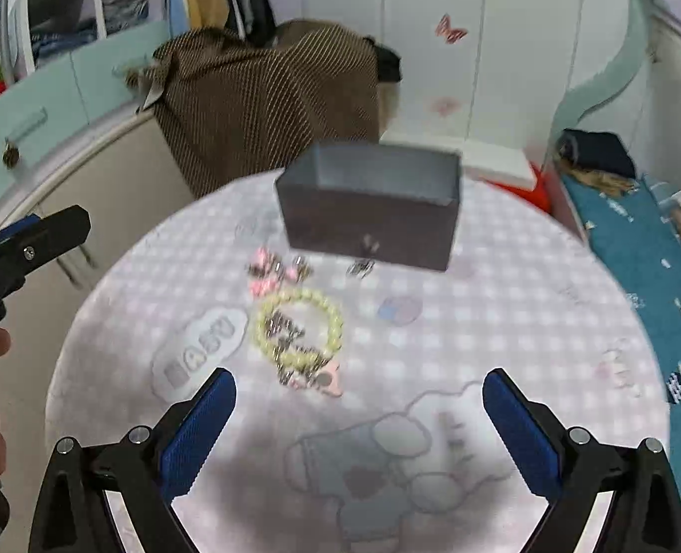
Of the spot at (470, 533) and the spot at (279, 58), the lower depth value goes to the spot at (470, 533).
In terms of distance to the camera, between the spot at (467, 139) and the spot at (590, 385) the larger belongs to the spot at (467, 139).
The spot at (247, 164) and the spot at (590, 385) are 83.2 cm apart.
From the viewpoint of this photo, the spot at (247, 164) is 76.1 cm away.
